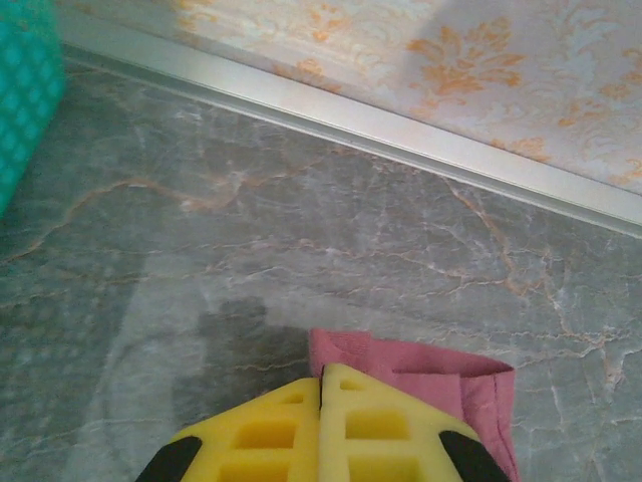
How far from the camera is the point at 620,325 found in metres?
0.223

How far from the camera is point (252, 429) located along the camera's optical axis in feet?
0.226

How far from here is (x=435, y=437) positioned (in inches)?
2.47

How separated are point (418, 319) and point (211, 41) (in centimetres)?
18.5

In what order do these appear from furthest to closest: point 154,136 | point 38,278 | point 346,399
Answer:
point 154,136 > point 38,278 > point 346,399

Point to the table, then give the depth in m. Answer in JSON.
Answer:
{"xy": [302, 250], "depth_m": 0.195}

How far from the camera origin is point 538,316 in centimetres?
21.4

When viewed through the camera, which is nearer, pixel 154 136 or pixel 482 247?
pixel 154 136

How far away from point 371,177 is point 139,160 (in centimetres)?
11.6

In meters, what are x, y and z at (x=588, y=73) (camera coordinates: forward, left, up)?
(0.181, -0.126, 0.078)

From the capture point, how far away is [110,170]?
0.184 m

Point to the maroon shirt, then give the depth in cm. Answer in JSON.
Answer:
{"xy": [456, 380], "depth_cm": 18.5}

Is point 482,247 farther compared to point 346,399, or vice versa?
point 482,247

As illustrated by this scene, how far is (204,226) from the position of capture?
0.188 metres

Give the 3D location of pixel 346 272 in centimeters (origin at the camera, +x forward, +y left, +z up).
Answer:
(19.7, -1.5, -1.5)

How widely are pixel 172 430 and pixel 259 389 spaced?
0.040 metres

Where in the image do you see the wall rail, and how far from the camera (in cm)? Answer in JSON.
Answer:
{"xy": [401, 126], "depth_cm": 22.5}

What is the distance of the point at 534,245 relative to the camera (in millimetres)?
222

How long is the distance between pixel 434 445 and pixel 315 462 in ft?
0.061

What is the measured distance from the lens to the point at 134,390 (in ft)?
0.552
